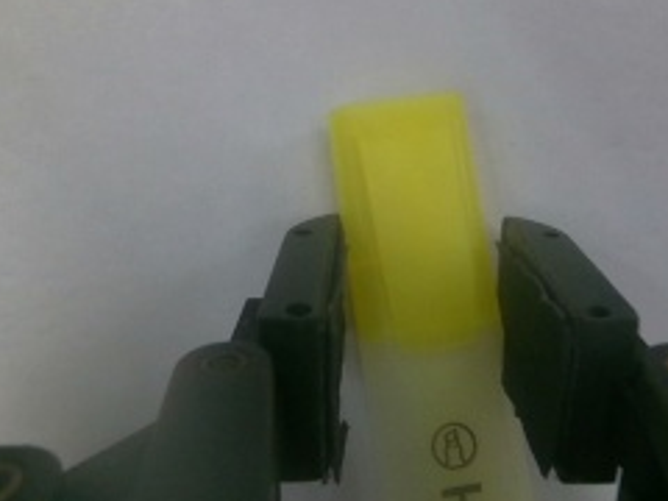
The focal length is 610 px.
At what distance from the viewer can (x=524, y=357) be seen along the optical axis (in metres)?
0.083

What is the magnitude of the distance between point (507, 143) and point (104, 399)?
86 millimetres

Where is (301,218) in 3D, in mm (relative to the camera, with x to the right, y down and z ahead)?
(-6, -6, 109)

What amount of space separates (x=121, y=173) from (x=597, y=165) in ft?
0.289

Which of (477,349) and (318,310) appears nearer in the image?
(318,310)

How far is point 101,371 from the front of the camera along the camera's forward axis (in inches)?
4.32

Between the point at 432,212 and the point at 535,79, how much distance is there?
0.133 ft

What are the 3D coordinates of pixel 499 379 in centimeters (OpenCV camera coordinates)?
(2.6, 2.0, 9.2)

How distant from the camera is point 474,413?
92mm

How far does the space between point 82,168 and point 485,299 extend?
0.075 metres

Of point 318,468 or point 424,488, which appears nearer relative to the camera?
point 318,468

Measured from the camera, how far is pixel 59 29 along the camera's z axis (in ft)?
0.367

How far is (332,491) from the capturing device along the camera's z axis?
0.358 feet

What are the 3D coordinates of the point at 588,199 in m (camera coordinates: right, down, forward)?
(0.048, -0.010, 0.111)

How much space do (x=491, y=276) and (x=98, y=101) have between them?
0.076 meters

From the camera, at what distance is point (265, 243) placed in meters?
0.111

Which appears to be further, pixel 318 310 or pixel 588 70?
pixel 588 70

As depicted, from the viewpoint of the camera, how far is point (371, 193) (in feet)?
0.303

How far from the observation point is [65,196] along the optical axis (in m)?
0.111

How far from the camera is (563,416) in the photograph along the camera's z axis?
71 mm
